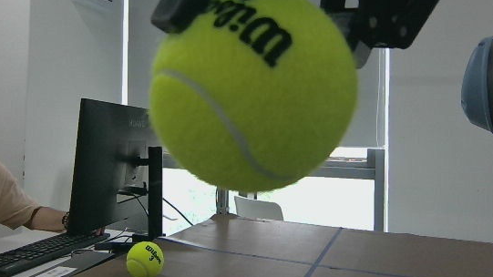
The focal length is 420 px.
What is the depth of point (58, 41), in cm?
236.6
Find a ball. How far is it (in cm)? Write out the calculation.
Position in the image: (252, 94)
Opposite edges: (175, 158), (333, 23)
Size in the image = √((333 − 175)² + (158 − 23)²) = 208 px
Physical size ≈ 6.8 cm
Distance = focal length × physical size / size in the image = 420 × 6.8 / 208 = 13.7 cm
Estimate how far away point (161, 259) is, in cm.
79.2
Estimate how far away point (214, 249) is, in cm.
99.1
